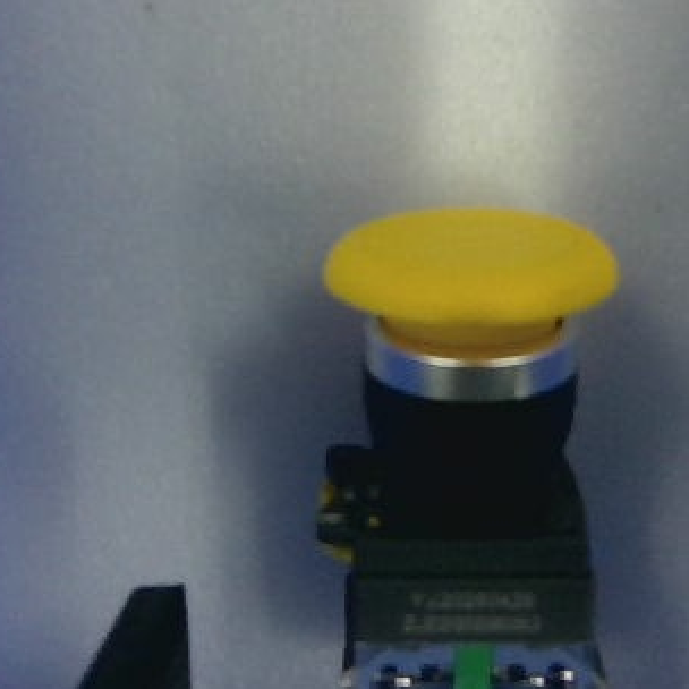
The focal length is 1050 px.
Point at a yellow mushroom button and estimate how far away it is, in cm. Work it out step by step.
Location: (454, 277)
Edge pixels: (325, 281), (615, 281)
Span in pixels = 615 - 325 = 290 px
Actual span ≈ 4.3 cm
Distance = focal length × actual span / span in pixels = 1050 × 4.3 / 290 = 15.6 cm
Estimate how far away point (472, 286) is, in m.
0.140
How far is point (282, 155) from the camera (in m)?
0.163
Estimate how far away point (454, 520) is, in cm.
14.2
